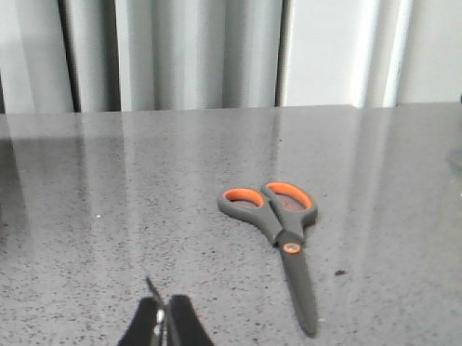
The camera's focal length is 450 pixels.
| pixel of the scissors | x=284, y=240 |
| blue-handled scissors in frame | no |
